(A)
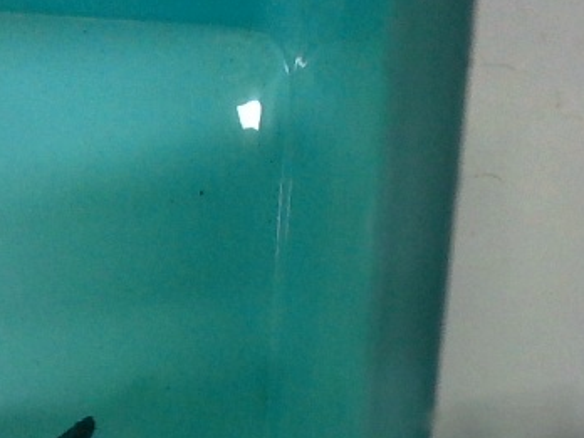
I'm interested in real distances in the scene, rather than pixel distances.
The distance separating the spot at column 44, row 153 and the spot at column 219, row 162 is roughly 1.3 inches.
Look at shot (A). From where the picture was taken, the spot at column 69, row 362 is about 5.4 inches away.
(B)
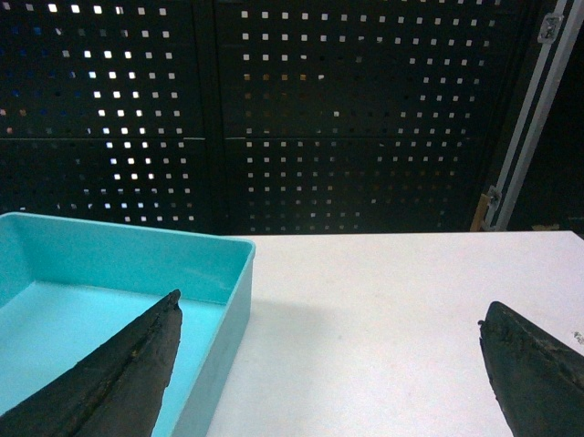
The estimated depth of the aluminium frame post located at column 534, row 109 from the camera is 30.8 inches.
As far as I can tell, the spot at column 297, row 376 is 14.9 inches from the camera.
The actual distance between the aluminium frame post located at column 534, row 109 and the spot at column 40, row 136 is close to 41.0 inches.
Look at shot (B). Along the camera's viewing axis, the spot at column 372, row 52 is 28.5 inches out.
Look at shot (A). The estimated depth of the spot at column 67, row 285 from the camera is 5.3 inches.
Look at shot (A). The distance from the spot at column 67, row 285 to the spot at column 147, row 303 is 0.7 inches.
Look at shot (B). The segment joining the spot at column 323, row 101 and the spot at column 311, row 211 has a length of 10.4 inches.
